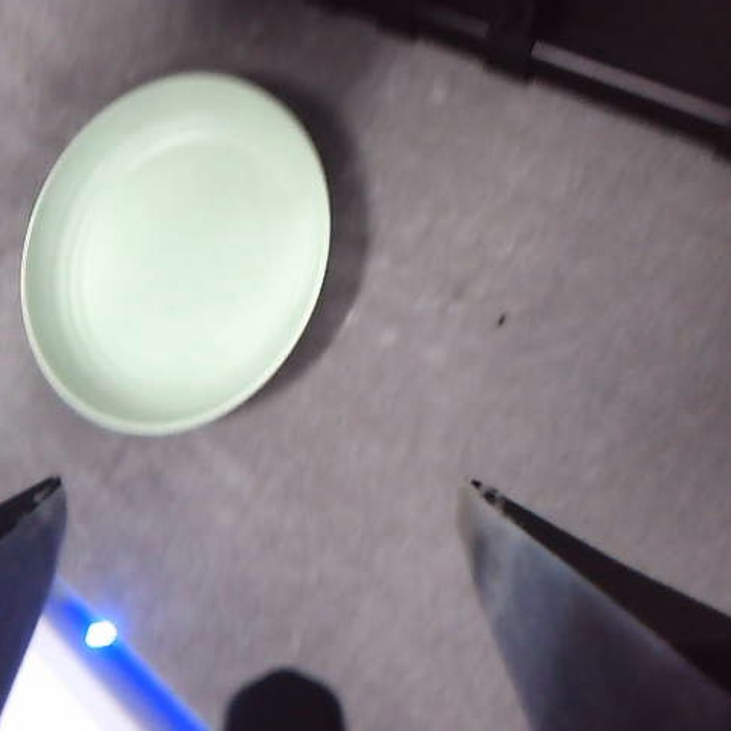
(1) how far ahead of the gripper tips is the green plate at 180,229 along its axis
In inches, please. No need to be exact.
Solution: The green plate at 180,229: 12 inches.
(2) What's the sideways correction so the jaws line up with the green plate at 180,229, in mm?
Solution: Should be 56 millimetres left.
